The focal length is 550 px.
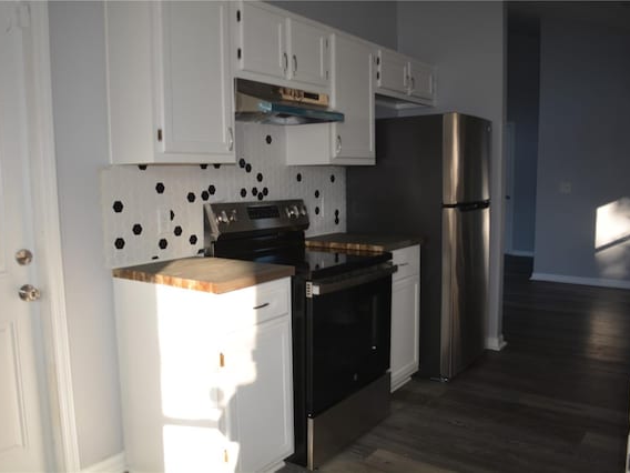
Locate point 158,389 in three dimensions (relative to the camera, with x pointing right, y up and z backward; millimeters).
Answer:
(-638, -620, -2244)

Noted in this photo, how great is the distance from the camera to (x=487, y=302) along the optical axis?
4064 mm

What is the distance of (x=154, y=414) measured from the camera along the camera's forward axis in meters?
2.27

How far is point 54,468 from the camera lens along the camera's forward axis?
90.9 inches

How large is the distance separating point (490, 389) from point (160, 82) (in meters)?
2.62

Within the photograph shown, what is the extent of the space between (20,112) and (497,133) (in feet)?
10.3

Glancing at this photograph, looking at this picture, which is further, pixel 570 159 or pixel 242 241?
pixel 570 159

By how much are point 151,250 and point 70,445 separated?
0.88 m

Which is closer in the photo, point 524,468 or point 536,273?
point 524,468

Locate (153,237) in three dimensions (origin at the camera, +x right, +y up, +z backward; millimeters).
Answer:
(-746, -3, -2551)

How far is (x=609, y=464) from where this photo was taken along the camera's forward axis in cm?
254

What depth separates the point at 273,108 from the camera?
2.54 meters

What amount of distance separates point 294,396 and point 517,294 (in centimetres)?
412

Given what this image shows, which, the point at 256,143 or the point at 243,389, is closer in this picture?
the point at 243,389

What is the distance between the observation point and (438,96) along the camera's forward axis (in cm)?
428

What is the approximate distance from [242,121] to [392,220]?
1250 millimetres

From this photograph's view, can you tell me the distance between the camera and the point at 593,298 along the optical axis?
18.9 feet

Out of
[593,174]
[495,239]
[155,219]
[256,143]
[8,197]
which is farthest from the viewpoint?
[593,174]

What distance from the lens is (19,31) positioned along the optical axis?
82.7 inches

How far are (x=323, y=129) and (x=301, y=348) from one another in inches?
52.2

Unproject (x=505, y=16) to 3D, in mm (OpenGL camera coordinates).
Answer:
(1390, 1609, -4078)

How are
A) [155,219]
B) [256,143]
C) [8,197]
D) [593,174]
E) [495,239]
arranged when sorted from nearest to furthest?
[8,197], [155,219], [256,143], [495,239], [593,174]

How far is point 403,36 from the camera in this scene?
4.44 metres
